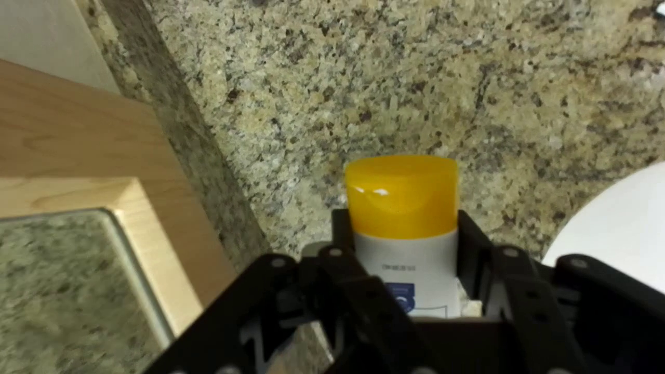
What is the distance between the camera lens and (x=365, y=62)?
12.36 inches

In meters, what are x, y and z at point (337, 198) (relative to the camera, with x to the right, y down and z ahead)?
(0.004, 0.008, 0.318)

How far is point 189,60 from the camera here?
335mm

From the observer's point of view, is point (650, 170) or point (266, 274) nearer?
point (266, 274)

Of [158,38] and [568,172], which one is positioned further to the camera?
[158,38]

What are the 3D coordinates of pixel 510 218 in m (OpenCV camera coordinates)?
(0.140, 0.023, 0.301)

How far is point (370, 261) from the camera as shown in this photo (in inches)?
5.86

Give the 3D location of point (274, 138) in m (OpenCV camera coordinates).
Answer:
(-0.049, -0.043, 0.325)

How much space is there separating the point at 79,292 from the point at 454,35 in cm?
39.8

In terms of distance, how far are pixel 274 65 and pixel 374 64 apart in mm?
85

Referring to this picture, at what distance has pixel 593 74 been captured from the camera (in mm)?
291

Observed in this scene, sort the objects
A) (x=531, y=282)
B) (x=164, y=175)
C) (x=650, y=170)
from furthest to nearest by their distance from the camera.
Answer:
(x=650, y=170), (x=164, y=175), (x=531, y=282)

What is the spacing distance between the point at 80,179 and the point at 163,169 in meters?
0.07

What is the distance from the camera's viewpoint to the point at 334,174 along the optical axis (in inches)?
12.54

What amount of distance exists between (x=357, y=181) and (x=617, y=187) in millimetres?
252

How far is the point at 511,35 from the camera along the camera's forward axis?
0.979 feet

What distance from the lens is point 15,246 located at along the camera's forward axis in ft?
1.19

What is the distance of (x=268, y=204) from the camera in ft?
1.07

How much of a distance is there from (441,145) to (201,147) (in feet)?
0.62

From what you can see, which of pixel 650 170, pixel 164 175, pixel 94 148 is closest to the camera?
pixel 94 148

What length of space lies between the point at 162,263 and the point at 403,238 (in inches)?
4.77

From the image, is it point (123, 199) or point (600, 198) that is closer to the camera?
point (123, 199)

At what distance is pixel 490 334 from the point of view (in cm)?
9.2
